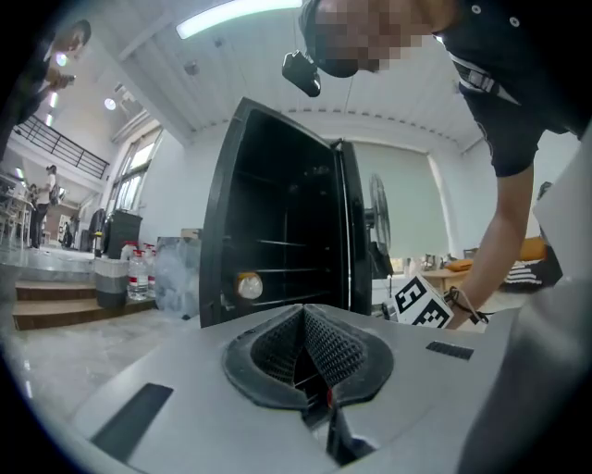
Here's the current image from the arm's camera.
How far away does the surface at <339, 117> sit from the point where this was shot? Around 198.2 centimeters.
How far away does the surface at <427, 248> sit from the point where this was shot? Around 184.9 centimeters.
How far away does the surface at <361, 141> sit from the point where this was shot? Around 192.7 centimeters.
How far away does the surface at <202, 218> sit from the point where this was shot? Around 165.0 centimeters.
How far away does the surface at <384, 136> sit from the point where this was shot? Around 192.2 centimeters.
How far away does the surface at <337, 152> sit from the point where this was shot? Around 45.6 centimeters.
